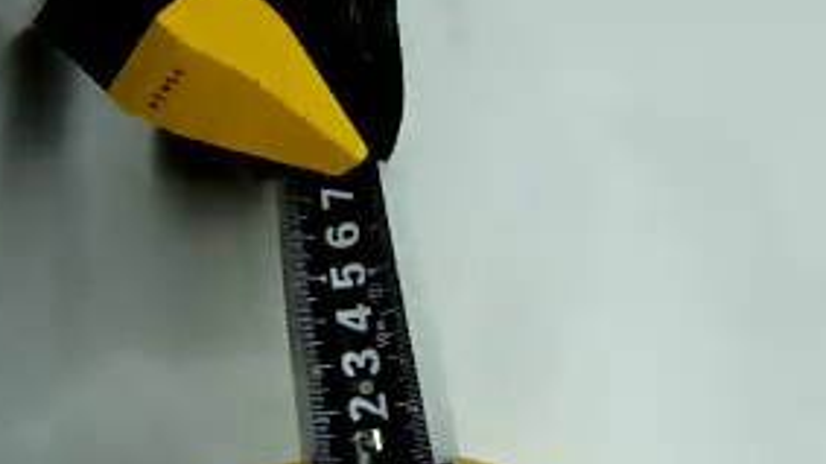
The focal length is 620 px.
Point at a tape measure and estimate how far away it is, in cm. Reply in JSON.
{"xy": [366, 424], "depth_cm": 11.0}
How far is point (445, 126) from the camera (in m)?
0.166
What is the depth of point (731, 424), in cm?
12.5
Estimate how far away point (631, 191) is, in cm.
15.5
